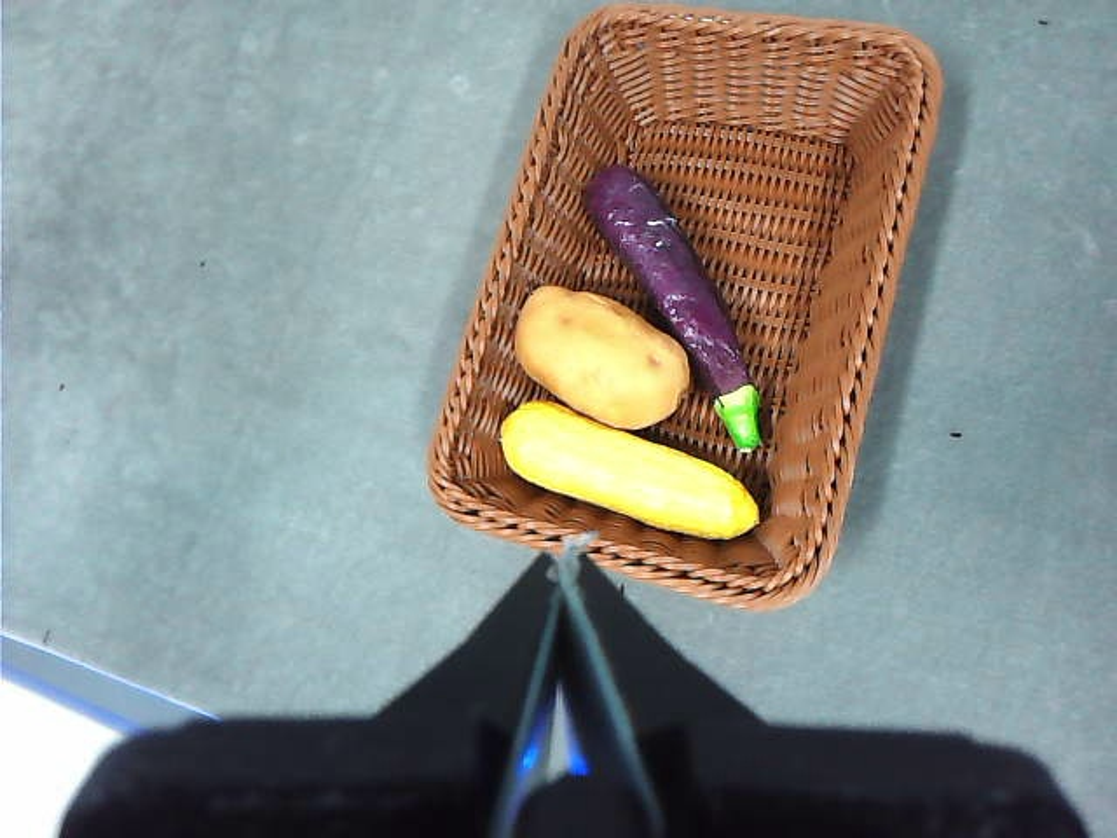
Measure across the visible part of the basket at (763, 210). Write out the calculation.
Physical size ~ 19.1 cm
Opposite edges: (498, 243), (886, 334)
Size in pixels = sqrt((886 - 498)**2 + (334 - 243)**2) = 399 px
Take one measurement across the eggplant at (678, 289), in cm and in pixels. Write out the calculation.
Physical size ~ 15.5 cm
Opposite edges: (604, 169), (760, 422)
Size in pixels = sqrt((760 - 604)**2 + (422 - 169)**2) = 297 px
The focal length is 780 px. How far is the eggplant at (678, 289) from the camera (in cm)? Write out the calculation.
Depth = focal length * physical size / size in pixels = 780 * 15.5 / 297 = 40.7 cm
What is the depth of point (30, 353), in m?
0.520
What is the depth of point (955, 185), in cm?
42.8
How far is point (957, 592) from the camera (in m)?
0.382
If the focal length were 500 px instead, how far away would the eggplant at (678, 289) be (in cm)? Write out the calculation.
Depth = focal length * physical size / size in pixels = 500 * 15.5 / 297 = 26.1 cm
